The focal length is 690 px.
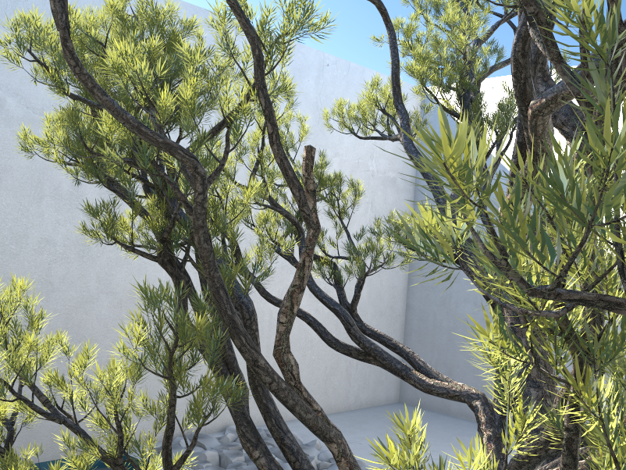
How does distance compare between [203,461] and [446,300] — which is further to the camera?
[446,300]

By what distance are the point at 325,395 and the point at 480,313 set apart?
1394mm

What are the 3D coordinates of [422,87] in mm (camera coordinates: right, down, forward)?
(355, -475, 2253)

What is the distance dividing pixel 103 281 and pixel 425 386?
2624mm

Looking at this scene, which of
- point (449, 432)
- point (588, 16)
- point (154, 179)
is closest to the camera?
point (588, 16)

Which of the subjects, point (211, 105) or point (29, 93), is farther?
point (29, 93)

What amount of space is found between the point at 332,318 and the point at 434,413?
4.01 feet

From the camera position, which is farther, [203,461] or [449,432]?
[449,432]

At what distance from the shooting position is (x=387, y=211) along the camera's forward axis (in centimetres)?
579

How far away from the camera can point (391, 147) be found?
19.0 ft

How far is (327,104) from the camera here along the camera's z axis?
5.26 m

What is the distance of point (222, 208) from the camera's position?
1509mm

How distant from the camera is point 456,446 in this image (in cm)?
468

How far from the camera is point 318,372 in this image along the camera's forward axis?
5281 millimetres

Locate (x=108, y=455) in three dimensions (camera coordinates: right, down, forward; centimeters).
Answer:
(-33, 36, 110)

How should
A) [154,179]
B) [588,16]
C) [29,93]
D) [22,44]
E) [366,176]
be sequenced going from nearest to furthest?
[588,16] < [22,44] < [154,179] < [29,93] < [366,176]

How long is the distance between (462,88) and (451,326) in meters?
3.73

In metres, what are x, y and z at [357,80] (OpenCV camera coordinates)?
(0.35, -1.21, 5.47)

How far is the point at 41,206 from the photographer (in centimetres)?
377

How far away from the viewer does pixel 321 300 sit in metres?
1.90

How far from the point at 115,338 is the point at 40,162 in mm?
1092

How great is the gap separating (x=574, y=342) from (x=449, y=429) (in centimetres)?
499

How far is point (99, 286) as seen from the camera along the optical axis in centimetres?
401
